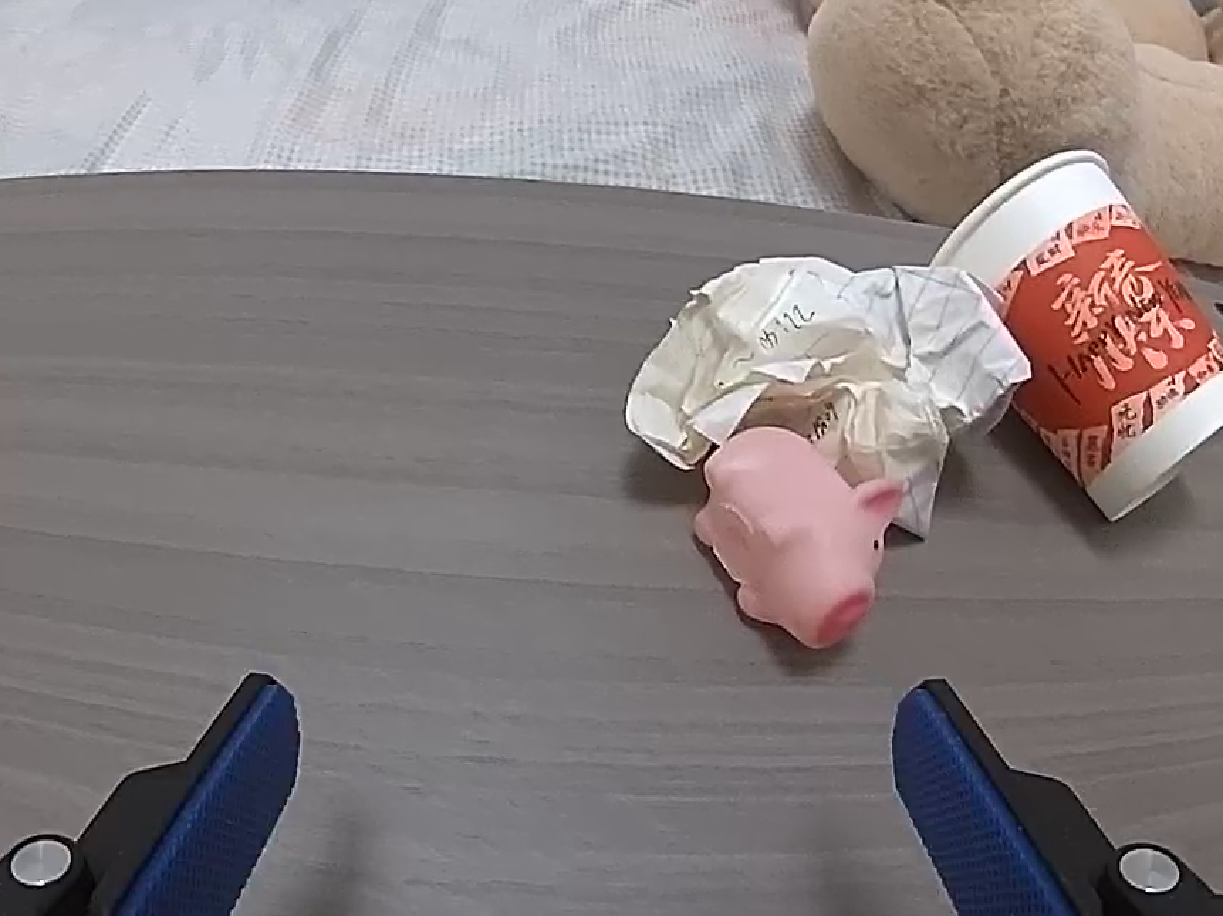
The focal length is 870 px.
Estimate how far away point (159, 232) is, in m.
0.249
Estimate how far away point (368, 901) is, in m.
0.140
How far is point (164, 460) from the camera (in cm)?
19.5
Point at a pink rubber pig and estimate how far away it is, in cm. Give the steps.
Location: (790, 526)
Endpoints: (711, 498), (874, 573)
Size in pixels = sqrt((874 - 711)**2 + (573 - 498)**2) = 179 px
Actual size ~ 3.7 cm
Depth = focal length * actual size / size in pixels = 870 * 3.7 / 179 = 18.0 cm
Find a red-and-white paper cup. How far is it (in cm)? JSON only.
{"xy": [1129, 385], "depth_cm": 18.0}
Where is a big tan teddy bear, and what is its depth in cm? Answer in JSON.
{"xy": [939, 51], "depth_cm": 33.7}
